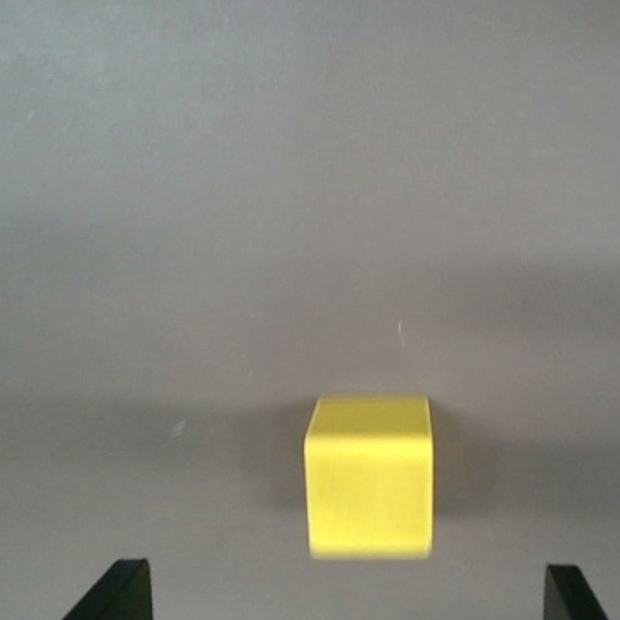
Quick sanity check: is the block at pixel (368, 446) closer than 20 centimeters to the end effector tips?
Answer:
Yes.
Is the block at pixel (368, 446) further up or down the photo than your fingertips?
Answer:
Up.
